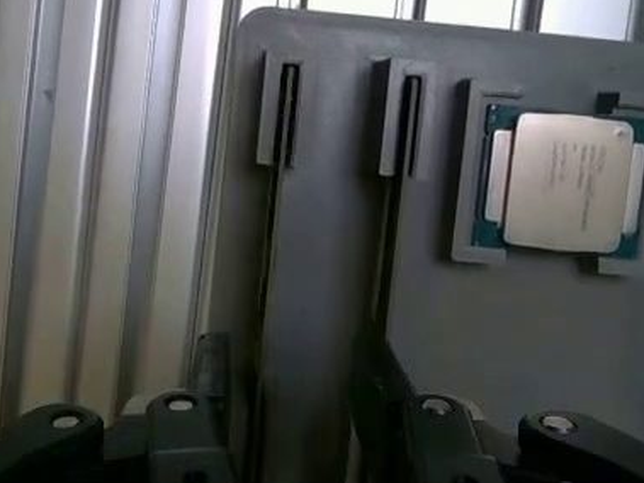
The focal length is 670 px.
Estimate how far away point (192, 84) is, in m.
0.225
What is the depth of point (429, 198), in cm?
21.9
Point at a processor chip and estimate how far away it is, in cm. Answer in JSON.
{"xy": [570, 172], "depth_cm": 20.6}
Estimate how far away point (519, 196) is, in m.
0.206
